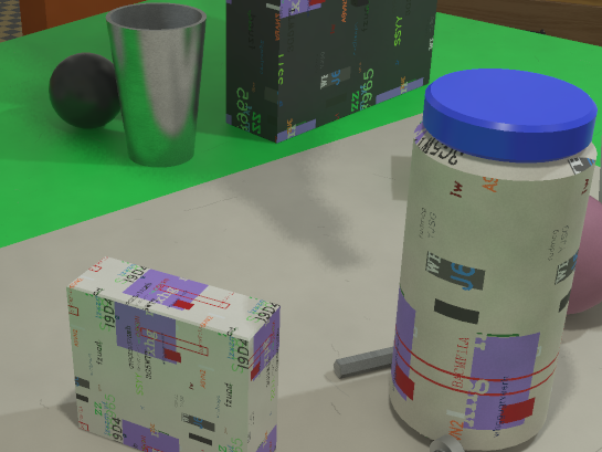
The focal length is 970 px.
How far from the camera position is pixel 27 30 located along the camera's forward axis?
1838mm

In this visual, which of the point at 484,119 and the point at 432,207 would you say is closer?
the point at 484,119

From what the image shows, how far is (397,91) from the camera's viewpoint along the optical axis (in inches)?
31.98

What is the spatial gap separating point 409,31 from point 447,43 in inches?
6.48

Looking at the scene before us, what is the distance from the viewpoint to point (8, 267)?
0.547 meters

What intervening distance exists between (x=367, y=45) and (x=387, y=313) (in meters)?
0.304

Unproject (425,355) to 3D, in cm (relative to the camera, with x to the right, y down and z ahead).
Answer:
(5.2, 5.4, 40.8)

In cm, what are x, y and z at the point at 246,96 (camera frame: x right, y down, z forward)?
(-4.1, -9.7, 72.4)

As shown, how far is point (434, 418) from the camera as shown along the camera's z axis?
0.417 m

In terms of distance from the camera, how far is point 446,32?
3.221 ft

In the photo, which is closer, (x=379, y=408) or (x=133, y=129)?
(x=379, y=408)

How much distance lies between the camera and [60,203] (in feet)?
2.043

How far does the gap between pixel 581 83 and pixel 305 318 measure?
1.507 ft

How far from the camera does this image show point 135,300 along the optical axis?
0.385 m

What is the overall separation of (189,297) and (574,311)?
22.1 centimetres

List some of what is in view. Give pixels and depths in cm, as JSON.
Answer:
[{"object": "ball", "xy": [84, 91], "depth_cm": 69.6}, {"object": "jar", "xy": [489, 253], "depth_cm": 37.3}, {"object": "cup", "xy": [158, 79], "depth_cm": 63.9}]

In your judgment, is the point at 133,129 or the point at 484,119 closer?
the point at 484,119

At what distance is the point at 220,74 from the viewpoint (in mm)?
850
